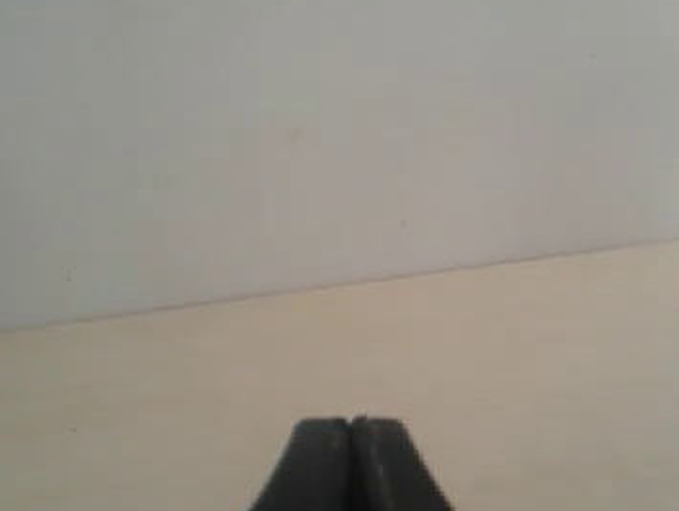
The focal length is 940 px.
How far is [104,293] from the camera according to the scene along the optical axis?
69.7cm

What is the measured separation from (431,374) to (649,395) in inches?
5.10

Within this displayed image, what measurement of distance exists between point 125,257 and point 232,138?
118 millimetres

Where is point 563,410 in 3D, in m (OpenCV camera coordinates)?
(0.129, 0.089, 0.544)

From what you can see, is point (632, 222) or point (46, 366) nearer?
point (46, 366)

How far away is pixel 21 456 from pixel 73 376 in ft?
0.300

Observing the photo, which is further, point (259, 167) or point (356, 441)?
point (259, 167)

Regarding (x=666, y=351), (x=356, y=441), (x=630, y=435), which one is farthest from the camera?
(x=666, y=351)

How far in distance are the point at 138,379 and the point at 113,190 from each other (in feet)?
0.474

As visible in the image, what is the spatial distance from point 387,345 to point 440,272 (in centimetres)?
12.9

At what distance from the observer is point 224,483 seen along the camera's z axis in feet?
1.621

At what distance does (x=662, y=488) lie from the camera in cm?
47.2

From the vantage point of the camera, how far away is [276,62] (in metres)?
0.661

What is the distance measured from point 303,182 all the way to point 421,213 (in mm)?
100

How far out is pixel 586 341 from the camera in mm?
620

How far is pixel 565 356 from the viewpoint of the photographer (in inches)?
23.70

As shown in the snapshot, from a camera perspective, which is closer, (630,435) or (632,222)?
(630,435)

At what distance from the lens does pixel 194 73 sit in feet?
2.132

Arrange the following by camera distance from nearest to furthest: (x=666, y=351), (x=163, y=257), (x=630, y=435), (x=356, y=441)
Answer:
(x=356, y=441) → (x=630, y=435) → (x=666, y=351) → (x=163, y=257)

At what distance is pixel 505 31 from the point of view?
695 mm

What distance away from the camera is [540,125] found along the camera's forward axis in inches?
28.68

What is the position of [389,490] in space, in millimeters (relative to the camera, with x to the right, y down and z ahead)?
(5, 24, 96)

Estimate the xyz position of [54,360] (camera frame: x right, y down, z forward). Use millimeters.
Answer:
(-190, 70, 634)
